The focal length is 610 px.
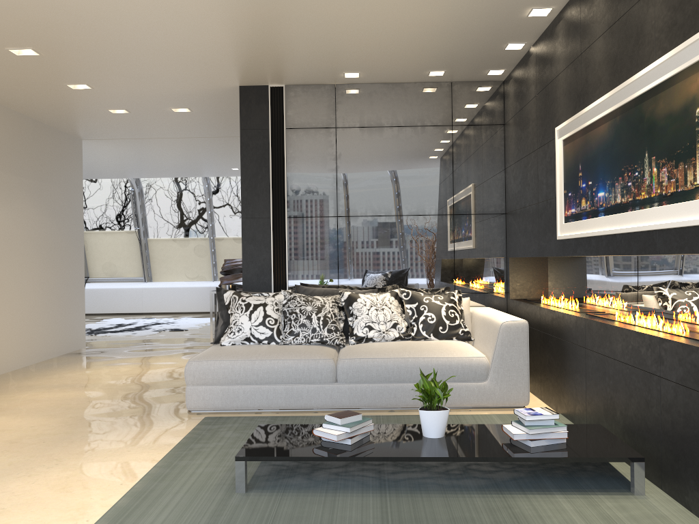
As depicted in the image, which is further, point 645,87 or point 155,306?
point 155,306

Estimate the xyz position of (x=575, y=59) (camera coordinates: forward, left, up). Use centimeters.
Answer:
(402, -150, 134)

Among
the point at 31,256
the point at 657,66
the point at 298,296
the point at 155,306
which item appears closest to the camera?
the point at 657,66

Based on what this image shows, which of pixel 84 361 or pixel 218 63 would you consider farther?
pixel 84 361

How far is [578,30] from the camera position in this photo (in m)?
3.94

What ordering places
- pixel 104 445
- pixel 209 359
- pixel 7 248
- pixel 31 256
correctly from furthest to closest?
pixel 31 256, pixel 7 248, pixel 209 359, pixel 104 445

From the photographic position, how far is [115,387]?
566cm

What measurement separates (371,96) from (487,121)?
1.16m

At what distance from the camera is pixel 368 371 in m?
4.57

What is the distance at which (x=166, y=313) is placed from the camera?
1398 cm

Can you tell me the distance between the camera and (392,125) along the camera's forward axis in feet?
19.6

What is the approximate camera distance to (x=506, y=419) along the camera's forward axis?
4.29 metres

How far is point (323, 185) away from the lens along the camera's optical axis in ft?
19.6

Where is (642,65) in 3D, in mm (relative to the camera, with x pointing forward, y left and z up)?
(3083, -1490, 1003)

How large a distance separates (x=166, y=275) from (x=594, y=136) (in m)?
11.9

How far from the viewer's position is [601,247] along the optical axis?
3629mm

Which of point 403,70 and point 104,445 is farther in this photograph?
point 403,70

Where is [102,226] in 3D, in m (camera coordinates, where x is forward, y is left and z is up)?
(13.84, 5.66, 0.80)

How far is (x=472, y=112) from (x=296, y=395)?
3.26m

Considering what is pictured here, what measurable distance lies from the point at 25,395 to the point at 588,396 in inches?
184

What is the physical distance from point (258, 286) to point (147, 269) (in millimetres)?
8766

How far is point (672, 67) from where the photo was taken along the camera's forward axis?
276cm

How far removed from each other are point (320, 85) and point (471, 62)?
149 centimetres
